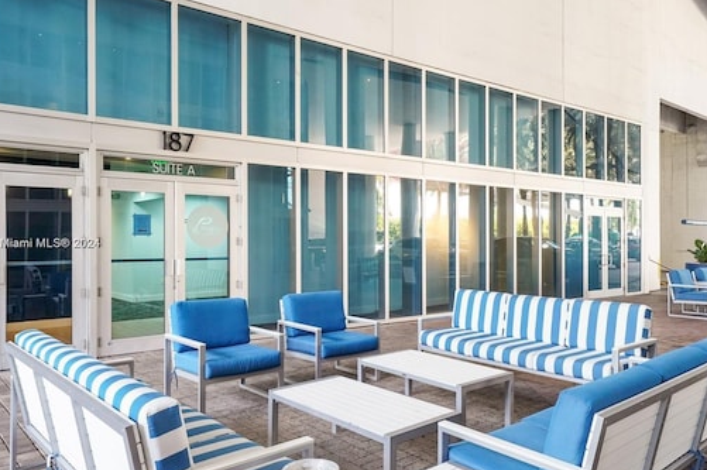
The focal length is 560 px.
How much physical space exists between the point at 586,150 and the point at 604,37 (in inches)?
113

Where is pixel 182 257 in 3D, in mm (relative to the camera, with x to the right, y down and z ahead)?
(-2259, 302, 7432)

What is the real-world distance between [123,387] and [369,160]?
291 inches

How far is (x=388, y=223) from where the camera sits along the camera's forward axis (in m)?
9.52

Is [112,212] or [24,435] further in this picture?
[112,212]

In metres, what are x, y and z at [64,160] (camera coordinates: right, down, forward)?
(-3.37, -0.87, 6.60)

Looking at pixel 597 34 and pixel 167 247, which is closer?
pixel 167 247

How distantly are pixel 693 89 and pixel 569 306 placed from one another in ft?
49.7

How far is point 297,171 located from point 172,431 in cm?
662

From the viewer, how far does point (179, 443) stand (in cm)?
202

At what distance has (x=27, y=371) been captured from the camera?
3.05m

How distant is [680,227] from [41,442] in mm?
22136

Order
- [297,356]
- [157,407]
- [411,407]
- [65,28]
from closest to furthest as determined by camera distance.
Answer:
[157,407]
[411,407]
[297,356]
[65,28]

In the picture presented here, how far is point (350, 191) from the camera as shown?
9.05 m

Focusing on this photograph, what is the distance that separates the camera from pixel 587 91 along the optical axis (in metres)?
13.2

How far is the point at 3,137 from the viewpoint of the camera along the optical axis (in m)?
6.12

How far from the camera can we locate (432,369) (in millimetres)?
4325

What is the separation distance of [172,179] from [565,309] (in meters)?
5.08

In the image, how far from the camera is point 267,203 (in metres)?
8.19

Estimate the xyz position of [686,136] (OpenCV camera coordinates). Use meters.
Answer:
(12.07, -3.58, 19.79)

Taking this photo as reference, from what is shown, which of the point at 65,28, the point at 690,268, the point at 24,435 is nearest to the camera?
the point at 24,435

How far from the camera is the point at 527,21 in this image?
1162 centimetres
